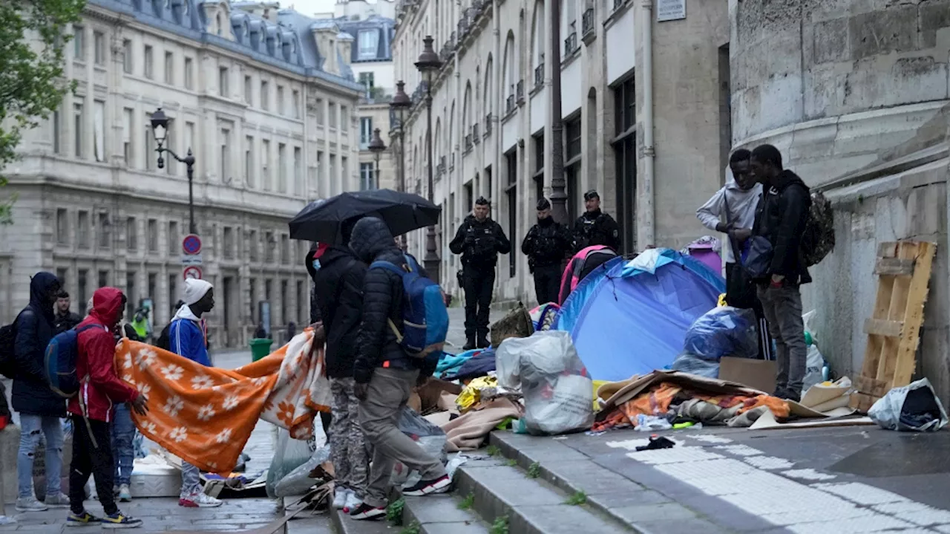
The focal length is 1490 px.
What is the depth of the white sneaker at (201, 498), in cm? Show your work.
Edges: (178, 501), (223, 501)
Real size across the view ~ 34.6 cm
Size in the image = 223 - 178 = 45 px
Distance from the camera = focal length * real size / size in the image = 1490 * 34.6 / 45 = 1145.6 cm
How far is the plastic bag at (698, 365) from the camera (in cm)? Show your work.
Edges: (674, 361), (719, 371)
Real size across the view ~ 37.4 cm
Size in the image = sqrt((719 - 674)**2 + (371 - 361)**2) = 46 px
Distance from the camera = focal length * real size / size in the image = 1490 * 37.4 / 46 = 1211.4 cm
